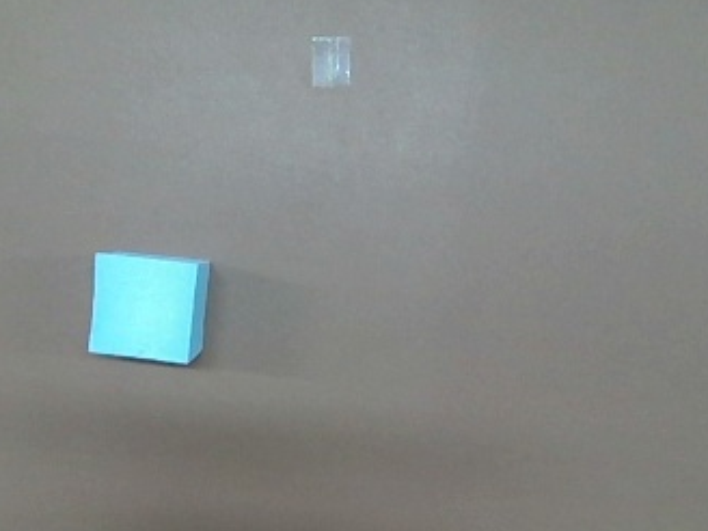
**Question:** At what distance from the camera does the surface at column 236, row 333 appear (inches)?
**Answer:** The camera is 21.6 inches from the surface at column 236, row 333.

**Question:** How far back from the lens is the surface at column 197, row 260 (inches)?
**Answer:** Roughly 21.0 inches from the viewpoint.

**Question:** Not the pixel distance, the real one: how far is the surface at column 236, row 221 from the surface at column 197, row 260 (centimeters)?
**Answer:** My estimate is 3.6 centimeters.

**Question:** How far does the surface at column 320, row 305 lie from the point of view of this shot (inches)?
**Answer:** Roughly 21.8 inches from the viewpoint.

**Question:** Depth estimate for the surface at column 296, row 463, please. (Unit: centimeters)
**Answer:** About 55.6 centimeters from the camera.

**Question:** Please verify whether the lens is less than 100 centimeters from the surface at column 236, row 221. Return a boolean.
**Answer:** True

